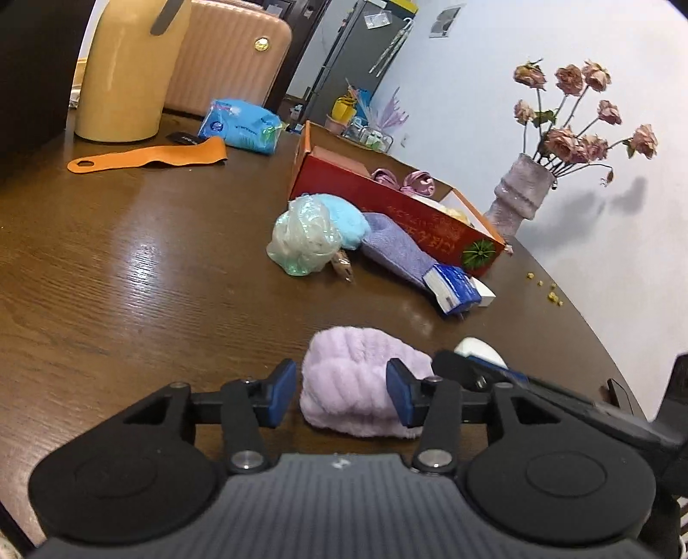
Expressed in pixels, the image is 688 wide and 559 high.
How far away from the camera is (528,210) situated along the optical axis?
0.72 m

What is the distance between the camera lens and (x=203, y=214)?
0.939ft

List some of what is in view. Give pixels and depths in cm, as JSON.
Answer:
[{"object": "wood table", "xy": [129, 267], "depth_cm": 19.7}, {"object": "lilac fluffy cloth", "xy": [366, 383], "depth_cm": 15.5}, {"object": "red box", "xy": [387, 204], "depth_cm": 38.2}]

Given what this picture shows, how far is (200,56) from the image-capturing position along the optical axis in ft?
1.37

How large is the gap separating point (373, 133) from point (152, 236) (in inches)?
80.42

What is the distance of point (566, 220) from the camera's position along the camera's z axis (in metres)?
0.79

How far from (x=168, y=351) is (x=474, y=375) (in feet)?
0.57

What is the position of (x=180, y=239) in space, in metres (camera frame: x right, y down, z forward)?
(-0.137, -0.040, 0.246)

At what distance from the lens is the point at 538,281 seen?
0.68 m

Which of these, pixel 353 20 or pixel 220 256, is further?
pixel 353 20

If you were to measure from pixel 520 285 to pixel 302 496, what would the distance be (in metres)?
0.63

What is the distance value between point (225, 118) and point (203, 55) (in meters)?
0.16

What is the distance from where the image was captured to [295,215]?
9.96 inches

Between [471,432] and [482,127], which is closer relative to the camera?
[471,432]

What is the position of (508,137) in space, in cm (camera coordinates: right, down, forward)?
(67.5, -60.6, 108.2)

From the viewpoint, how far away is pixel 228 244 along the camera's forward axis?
27.0 centimetres

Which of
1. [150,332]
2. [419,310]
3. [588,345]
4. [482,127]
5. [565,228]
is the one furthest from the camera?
[482,127]

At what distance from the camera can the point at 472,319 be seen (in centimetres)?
36.4
